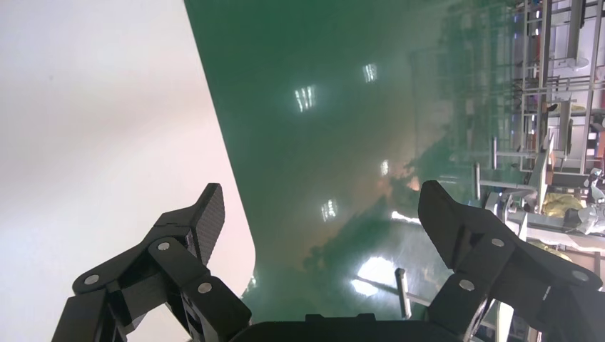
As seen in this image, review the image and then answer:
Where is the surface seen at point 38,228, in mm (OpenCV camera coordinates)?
(-145, 29, 168)

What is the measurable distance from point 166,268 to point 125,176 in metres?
0.139

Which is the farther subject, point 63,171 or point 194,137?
point 194,137

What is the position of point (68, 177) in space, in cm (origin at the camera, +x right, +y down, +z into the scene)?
(-13.5, 0.2, 17.7)

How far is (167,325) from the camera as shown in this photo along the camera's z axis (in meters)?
0.229

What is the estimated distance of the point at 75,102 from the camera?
0.579 ft

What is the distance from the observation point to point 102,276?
0.088 meters

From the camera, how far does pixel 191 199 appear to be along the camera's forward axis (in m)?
0.241

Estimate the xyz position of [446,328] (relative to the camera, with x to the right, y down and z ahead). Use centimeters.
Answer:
(3.1, 3.4, 6.8)

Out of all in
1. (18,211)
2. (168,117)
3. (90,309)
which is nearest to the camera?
(90,309)

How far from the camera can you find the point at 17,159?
0.521 feet

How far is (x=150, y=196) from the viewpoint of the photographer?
0.707ft

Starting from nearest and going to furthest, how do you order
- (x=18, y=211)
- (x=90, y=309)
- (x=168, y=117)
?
(x=90, y=309)
(x=18, y=211)
(x=168, y=117)

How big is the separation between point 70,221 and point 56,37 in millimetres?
103

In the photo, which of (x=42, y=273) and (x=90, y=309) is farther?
(x=42, y=273)

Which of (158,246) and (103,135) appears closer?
(158,246)

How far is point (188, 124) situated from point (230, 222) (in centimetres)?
9.3

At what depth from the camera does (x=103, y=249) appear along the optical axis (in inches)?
7.65

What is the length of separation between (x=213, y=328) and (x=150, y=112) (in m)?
0.182

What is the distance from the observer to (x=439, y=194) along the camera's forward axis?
129mm

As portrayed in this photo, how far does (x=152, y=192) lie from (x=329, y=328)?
0.187 meters

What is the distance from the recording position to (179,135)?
0.229 m

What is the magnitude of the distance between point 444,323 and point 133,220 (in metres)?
0.201
